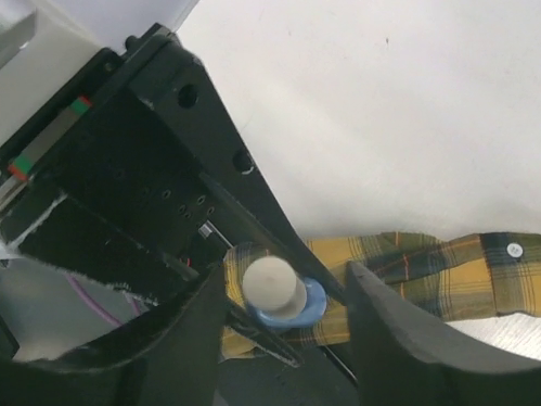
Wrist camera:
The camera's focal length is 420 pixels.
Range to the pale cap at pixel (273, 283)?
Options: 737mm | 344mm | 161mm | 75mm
161mm
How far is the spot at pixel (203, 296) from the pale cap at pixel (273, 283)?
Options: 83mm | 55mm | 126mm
55mm
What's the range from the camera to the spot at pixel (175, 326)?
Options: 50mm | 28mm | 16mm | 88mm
88mm
